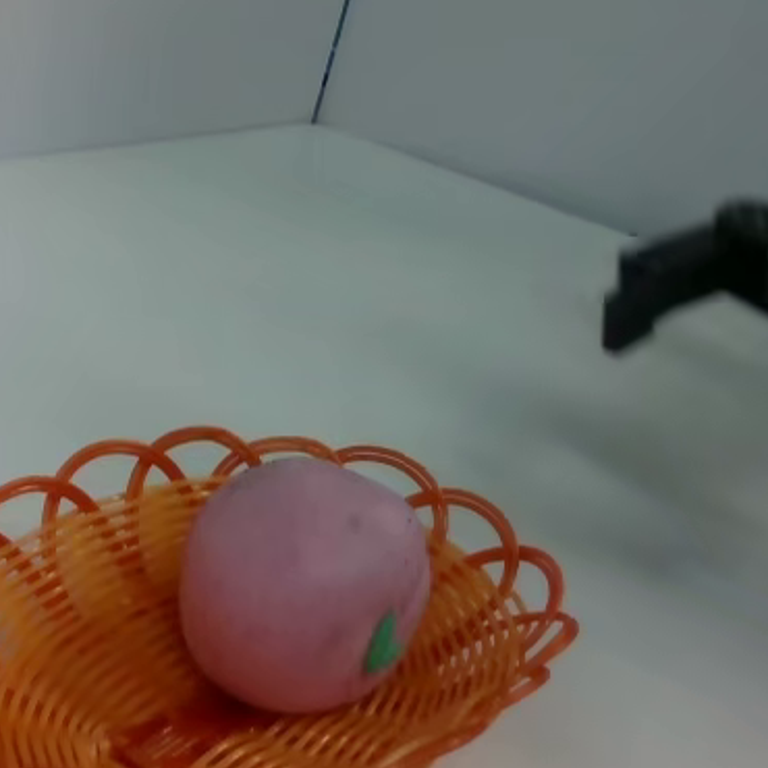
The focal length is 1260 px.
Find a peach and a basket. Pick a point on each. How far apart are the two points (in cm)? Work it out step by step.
Peach: at (302, 582), depth ~ 27.7 cm
Basket: at (32, 733), depth ~ 27.3 cm
Offset in the image plane ~ 6.7 cm
Depth offset = 27.7 - 27.3 = 0.4 cm
Total distance = sqrt(offset in the image plane**2 + depth offset**2) = sqrt(6.7**2 + 0.4**2) = 6.7 cm
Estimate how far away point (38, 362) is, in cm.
45.6
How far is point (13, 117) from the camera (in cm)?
65.1
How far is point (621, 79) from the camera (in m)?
0.795
